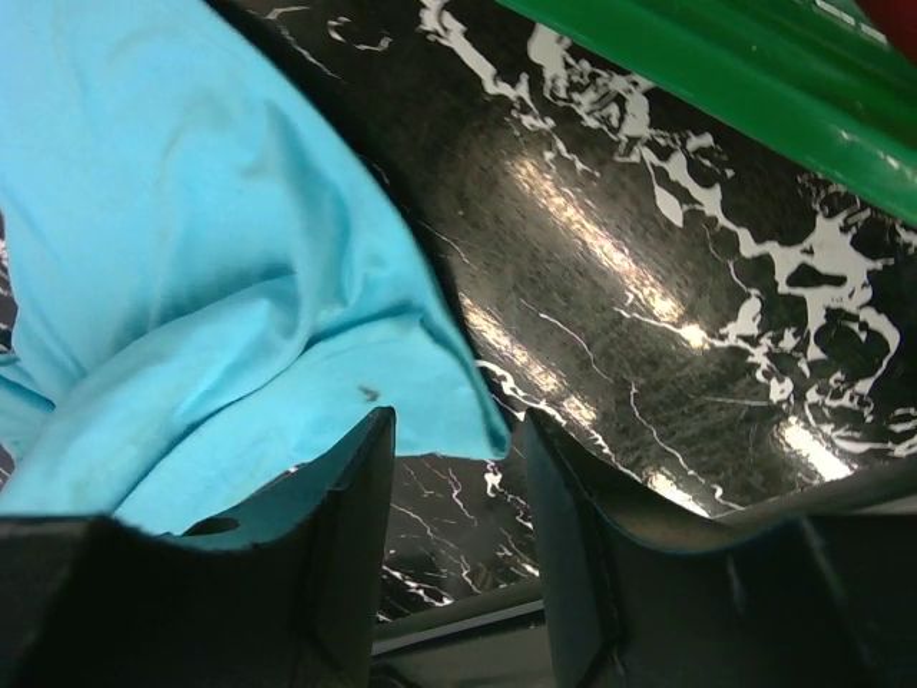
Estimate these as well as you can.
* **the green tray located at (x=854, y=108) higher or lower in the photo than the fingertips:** Higher.
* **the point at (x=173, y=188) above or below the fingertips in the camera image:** Above.
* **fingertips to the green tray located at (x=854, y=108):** 4 inches.
